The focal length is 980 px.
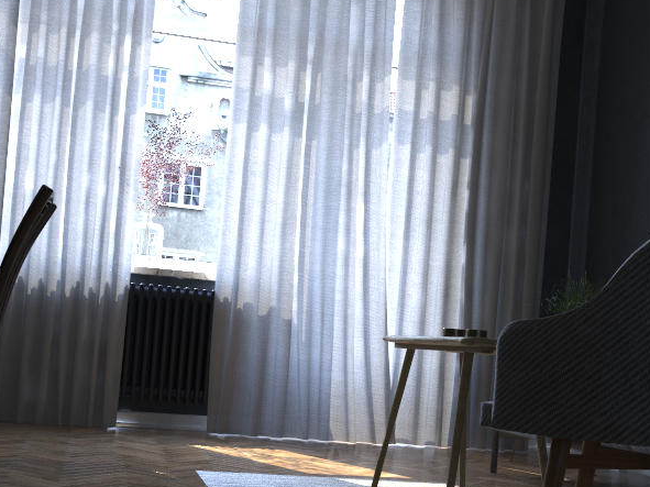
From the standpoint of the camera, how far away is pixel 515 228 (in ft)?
17.7

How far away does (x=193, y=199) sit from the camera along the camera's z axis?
5438 mm

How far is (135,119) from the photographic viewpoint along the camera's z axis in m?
4.99

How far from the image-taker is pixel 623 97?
533 centimetres

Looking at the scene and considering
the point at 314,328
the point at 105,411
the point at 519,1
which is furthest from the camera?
the point at 519,1

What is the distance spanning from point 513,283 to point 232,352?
5.23 feet

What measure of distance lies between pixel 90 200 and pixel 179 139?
553 mm

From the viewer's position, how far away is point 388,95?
5.36 m

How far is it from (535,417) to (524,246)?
12.2 ft

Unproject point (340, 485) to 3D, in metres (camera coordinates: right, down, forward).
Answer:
(0.05, 0.86, 3.43)

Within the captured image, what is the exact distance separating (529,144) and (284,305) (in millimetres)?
1685

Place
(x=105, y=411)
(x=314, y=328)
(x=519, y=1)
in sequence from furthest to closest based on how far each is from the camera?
(x=519, y=1) → (x=314, y=328) → (x=105, y=411)

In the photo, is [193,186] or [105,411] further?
[193,186]

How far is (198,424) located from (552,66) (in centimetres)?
281

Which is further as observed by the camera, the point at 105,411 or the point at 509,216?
the point at 509,216

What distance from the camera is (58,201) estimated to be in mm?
4847

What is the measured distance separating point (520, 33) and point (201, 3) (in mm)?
1788

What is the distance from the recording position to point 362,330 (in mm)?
5175

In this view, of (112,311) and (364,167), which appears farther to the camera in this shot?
(364,167)

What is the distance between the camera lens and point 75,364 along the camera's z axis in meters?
4.79

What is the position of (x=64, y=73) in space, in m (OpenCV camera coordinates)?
(-1.30, -0.84, 4.92)

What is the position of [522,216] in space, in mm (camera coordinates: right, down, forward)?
(1108, -152, 5489)

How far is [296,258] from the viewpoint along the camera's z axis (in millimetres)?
5145
